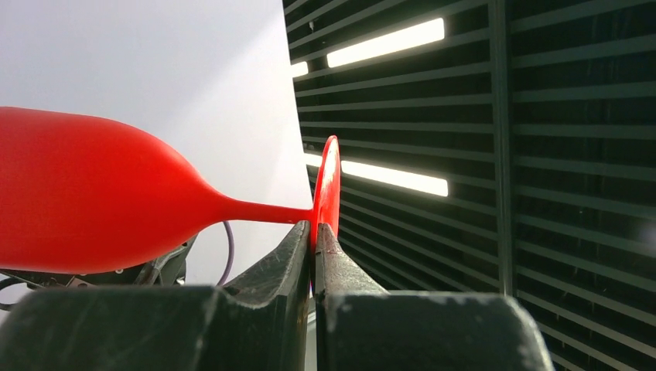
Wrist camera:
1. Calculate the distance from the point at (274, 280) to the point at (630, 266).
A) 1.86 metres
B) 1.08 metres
A)
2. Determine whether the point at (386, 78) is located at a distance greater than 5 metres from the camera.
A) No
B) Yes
A)
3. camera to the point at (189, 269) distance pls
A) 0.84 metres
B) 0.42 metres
A)
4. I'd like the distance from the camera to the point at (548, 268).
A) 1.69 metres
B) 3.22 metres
A)
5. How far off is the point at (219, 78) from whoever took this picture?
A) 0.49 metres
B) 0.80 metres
B)
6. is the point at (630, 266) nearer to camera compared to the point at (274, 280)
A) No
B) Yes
A)
